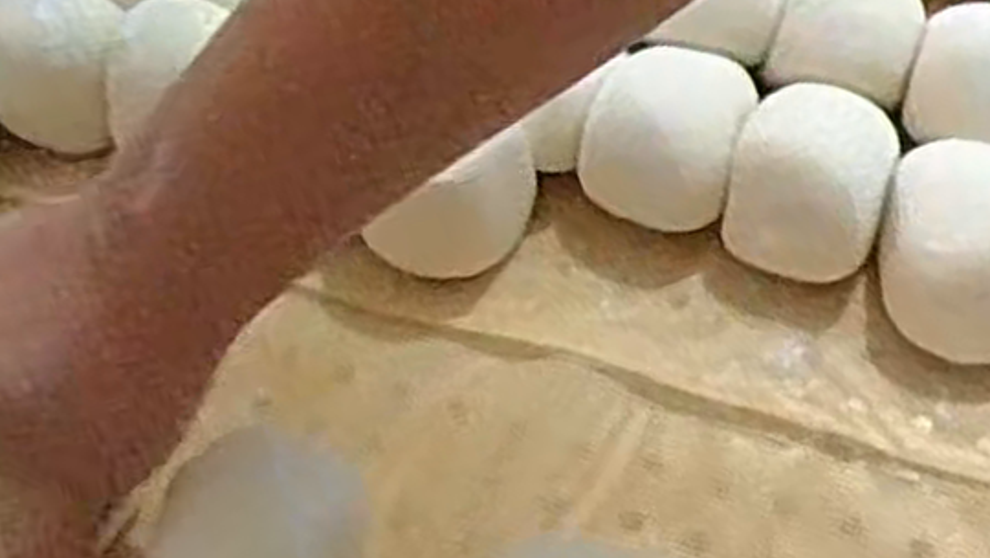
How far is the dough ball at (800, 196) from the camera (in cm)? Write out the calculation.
Endpoints: (836, 87), (782, 278)
Actual span ~ 6.6 cm
Apparent span = sqrt((836 - 782)**2 + (278 - 87)**2) = 198 px
Focal length ~ 1460 px
Distance from the camera = focal length * actual span / apparent span = 1460 * 6.6 / 198 = 48.7 cm
